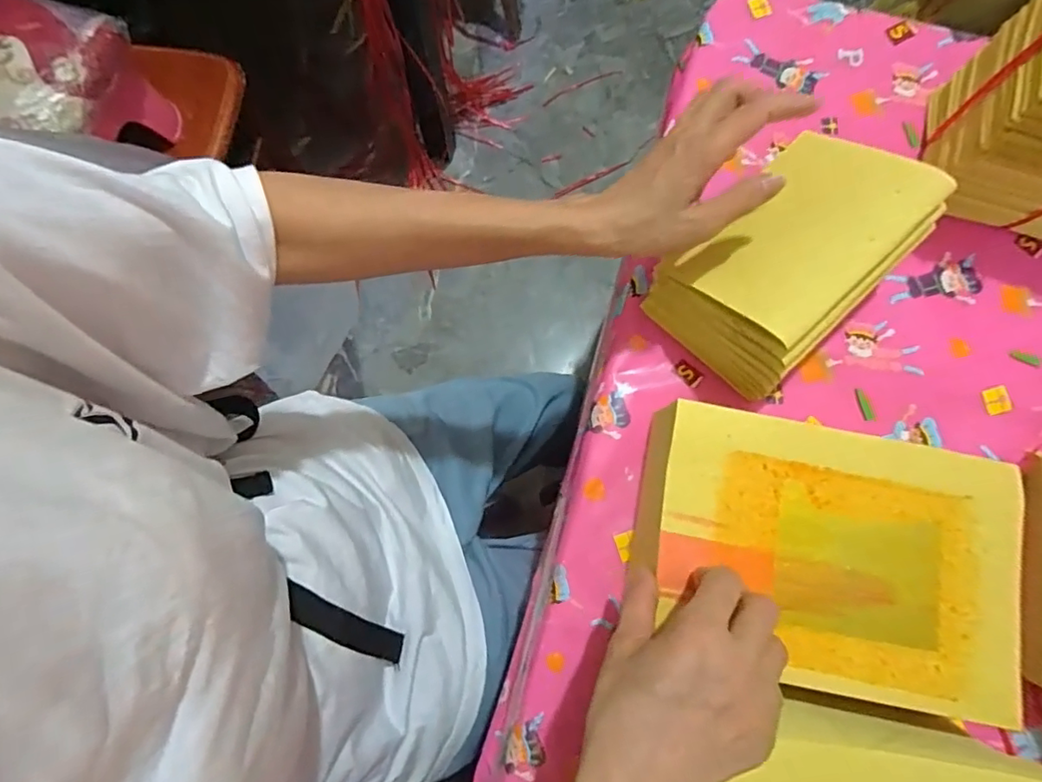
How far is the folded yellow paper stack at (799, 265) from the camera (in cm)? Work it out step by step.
Opposite edges: (896, 154), (696, 358)
Actual size ~ 20.5 cm
Size in pixels = sqrt((896 - 696)**2 + (358 - 154)**2) = 286 px
Focal length ~ 550 px
Distance = focal length * actual size / size in pixels = 550 * 20.5 / 286 = 39.4 cm
